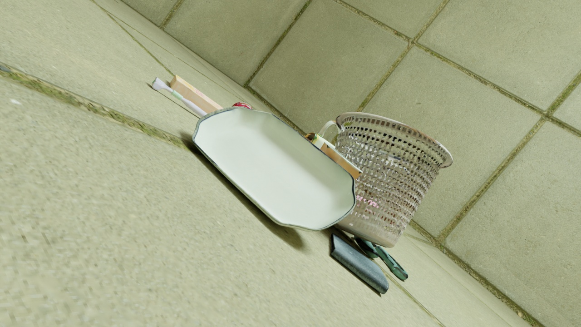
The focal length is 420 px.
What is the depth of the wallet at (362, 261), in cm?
65.2
